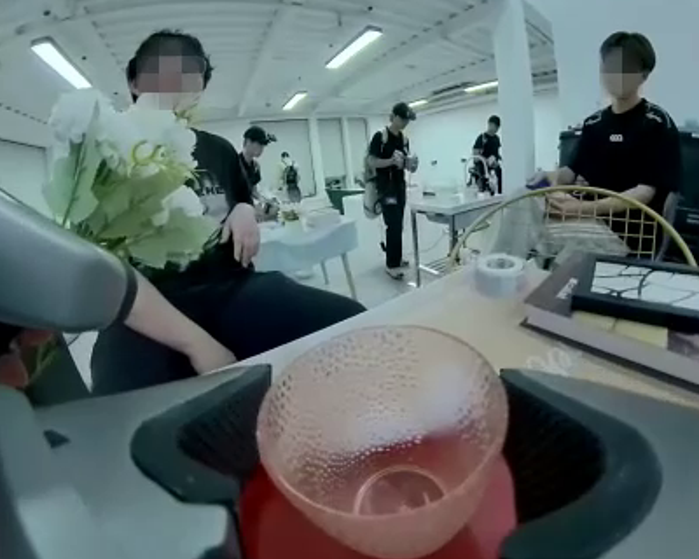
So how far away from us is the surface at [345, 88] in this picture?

Approximately 373.8 cm.

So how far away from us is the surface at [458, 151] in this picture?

Approximately 432.9 cm.

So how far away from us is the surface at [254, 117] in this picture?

Approximately 443.2 cm.

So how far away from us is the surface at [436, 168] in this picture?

Approximately 474.2 cm.

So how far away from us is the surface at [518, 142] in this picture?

Approximately 169.4 cm.

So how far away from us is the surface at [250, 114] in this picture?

Approximately 439.6 cm.

